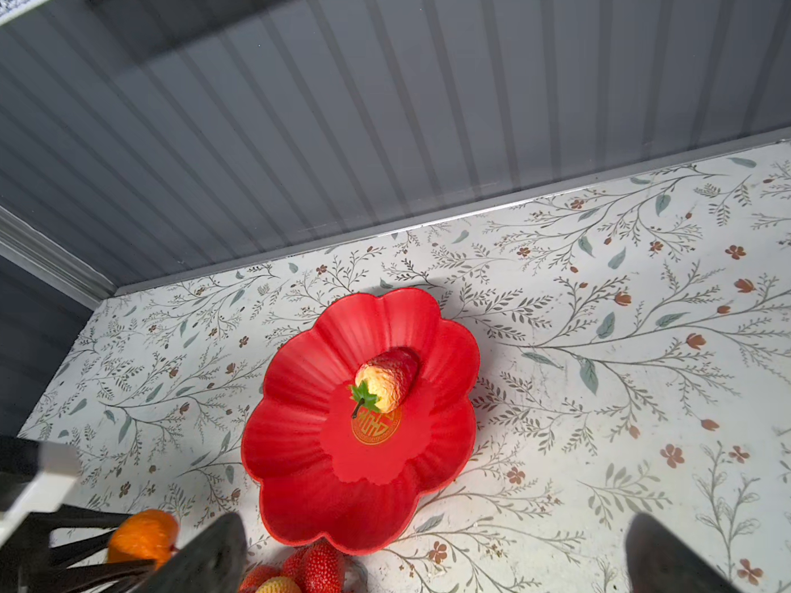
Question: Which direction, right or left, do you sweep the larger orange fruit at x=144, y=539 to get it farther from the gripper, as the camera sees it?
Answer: left

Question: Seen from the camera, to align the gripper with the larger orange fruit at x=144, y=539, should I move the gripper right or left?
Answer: left

